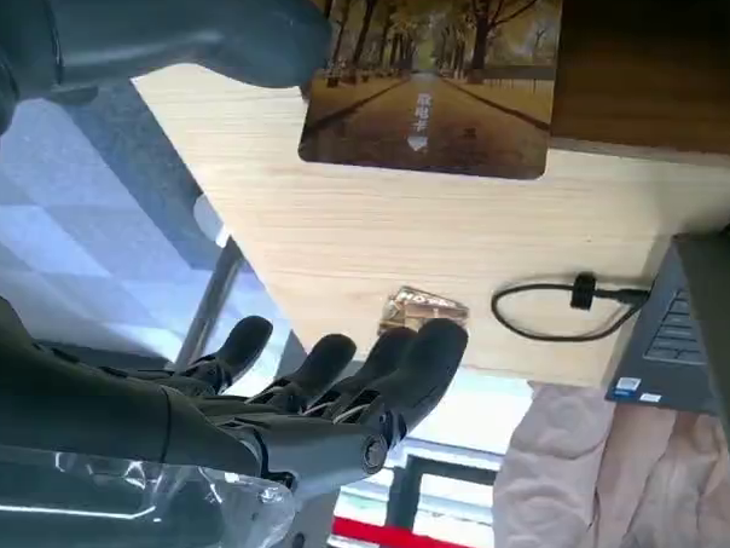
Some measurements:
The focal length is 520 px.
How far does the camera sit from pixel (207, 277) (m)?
2.04
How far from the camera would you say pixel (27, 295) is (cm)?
260
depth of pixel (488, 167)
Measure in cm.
12
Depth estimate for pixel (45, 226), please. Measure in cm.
198
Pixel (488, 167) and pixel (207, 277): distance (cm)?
203
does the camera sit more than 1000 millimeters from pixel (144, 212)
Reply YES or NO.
YES.
